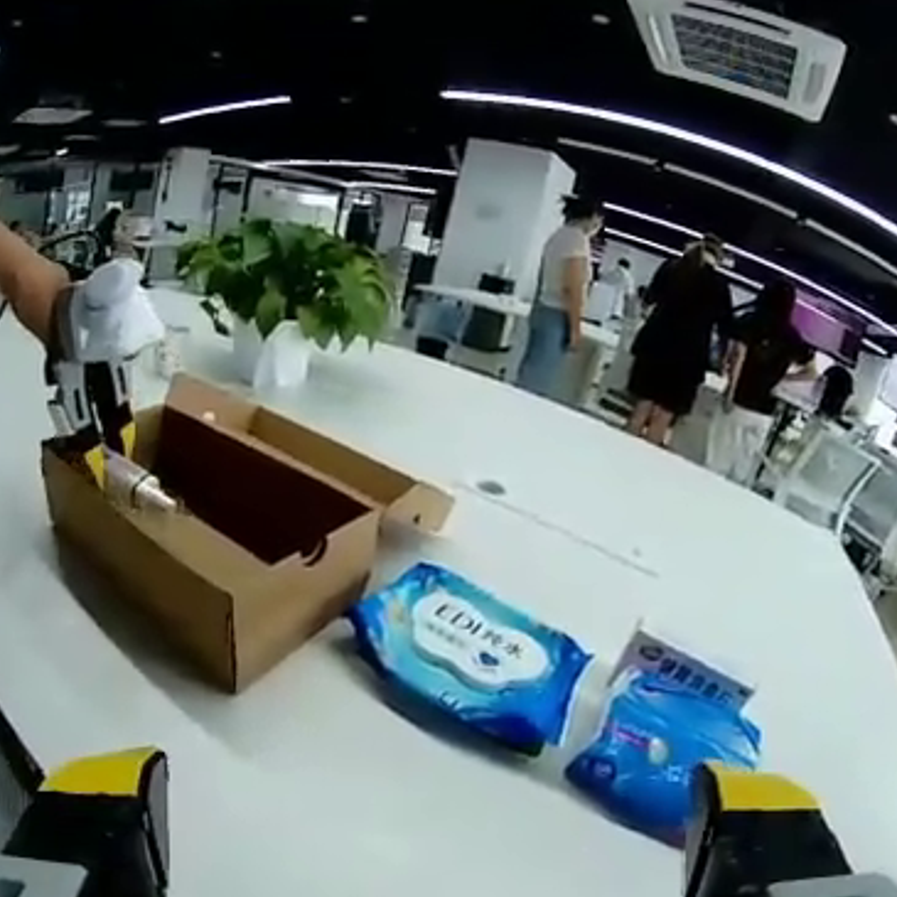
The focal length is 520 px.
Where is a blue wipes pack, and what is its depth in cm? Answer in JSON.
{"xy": [443, 642], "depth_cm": 37.2}
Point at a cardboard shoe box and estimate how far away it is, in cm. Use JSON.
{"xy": [278, 588], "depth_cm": 32.1}
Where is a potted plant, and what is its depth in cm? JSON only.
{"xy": [301, 291], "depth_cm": 75.8}
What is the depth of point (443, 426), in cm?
87.8
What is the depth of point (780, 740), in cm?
37.8
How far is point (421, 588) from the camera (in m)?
0.42
